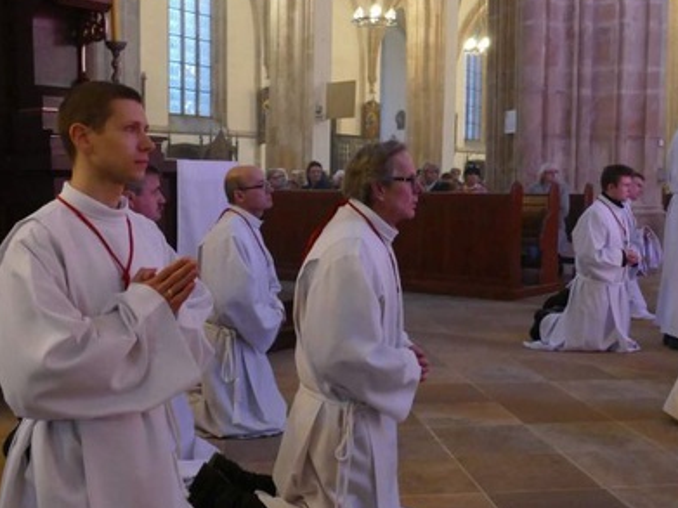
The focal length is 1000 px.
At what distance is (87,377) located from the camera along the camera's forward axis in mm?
2278

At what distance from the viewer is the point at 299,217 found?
13.0 m

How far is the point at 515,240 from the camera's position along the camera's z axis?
10949 mm

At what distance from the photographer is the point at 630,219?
8410mm

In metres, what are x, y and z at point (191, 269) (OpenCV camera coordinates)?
(-0.35, 0.04, 2.39)

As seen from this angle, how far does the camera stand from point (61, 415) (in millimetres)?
2295

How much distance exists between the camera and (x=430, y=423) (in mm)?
5497

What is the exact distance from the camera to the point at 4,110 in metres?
6.52

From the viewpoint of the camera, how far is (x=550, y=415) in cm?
573

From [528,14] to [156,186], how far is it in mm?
9020

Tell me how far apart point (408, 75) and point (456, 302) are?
1556cm

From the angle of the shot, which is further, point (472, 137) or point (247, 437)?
point (472, 137)

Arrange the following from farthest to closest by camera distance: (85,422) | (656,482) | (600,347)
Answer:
(600,347) > (656,482) > (85,422)

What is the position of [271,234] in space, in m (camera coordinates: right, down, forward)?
(-0.90, -0.25, 13.41)

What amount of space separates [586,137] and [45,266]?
11757mm

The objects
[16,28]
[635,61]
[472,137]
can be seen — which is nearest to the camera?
[16,28]

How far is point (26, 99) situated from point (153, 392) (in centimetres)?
450

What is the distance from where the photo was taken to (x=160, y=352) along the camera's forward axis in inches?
94.5

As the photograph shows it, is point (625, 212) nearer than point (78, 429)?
No

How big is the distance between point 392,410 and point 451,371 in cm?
370

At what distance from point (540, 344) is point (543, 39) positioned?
6.23 meters

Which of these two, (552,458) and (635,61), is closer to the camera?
(552,458)

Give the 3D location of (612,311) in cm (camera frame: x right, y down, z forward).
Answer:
(218, 46, 788)
